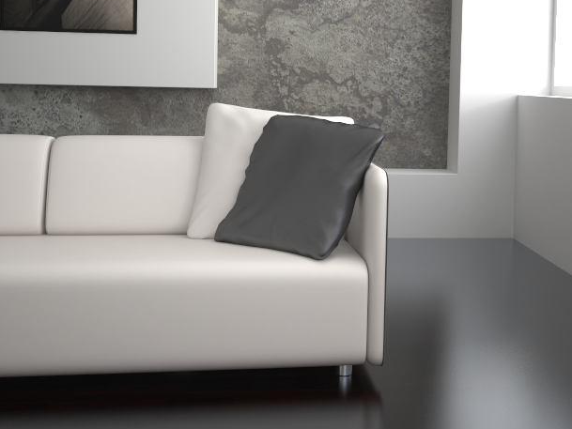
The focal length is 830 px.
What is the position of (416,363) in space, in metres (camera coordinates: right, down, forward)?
(0.43, 0.49, 2.78)

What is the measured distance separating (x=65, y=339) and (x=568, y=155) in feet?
8.65

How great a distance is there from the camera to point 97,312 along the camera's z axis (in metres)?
2.48

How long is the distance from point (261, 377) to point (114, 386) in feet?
1.45

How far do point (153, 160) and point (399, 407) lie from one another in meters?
1.27

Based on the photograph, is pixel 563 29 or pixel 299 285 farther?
pixel 563 29

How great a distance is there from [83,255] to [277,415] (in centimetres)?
76

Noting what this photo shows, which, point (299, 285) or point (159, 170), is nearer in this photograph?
point (299, 285)

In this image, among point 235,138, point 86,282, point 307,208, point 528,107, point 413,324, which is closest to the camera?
point 86,282

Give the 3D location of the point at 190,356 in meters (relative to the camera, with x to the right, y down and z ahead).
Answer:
(-0.28, 0.41, 2.52)

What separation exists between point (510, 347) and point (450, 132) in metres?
2.35

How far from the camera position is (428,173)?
493cm

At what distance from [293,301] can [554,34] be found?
3.03 meters

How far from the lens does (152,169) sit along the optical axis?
120 inches

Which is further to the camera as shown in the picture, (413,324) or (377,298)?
(413,324)

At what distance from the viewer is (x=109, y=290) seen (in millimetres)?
2471

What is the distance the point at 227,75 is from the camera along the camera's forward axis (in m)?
5.03

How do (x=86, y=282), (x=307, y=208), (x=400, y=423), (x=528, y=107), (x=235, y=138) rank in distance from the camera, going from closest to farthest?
1. (x=400, y=423)
2. (x=86, y=282)
3. (x=307, y=208)
4. (x=235, y=138)
5. (x=528, y=107)

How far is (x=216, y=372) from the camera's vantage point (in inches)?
107

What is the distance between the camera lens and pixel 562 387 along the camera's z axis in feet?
8.42

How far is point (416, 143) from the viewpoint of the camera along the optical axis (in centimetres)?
514

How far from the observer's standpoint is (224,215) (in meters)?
2.93

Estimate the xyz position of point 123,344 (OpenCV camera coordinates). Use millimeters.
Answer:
(-465, 369, 2498)
